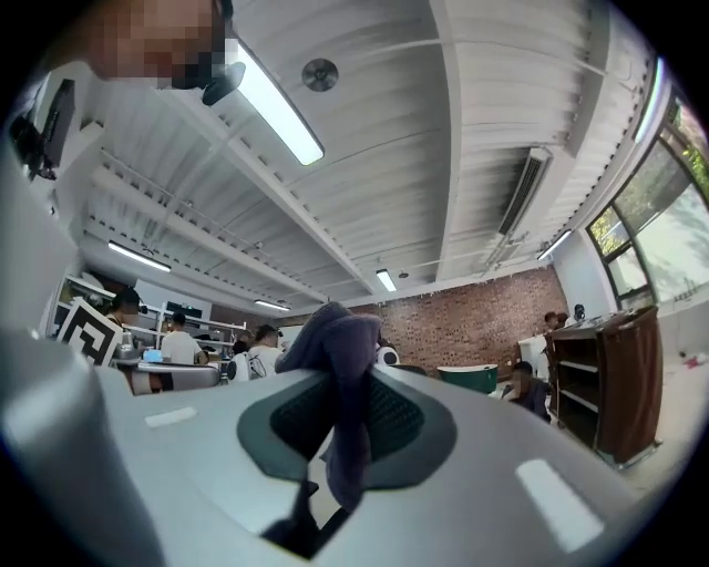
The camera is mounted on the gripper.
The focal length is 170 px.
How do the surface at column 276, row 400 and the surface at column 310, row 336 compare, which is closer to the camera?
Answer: the surface at column 276, row 400
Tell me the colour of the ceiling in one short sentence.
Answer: The ceiling is white.
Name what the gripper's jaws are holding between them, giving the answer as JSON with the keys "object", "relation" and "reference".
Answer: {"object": "dark purplish-grey cloth", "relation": "between", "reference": "gripper jaws"}
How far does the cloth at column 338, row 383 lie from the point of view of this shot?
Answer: 9.1 cm
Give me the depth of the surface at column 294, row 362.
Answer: 9.8 cm
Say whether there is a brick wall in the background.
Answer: Yes, there is a brick wall in the background.
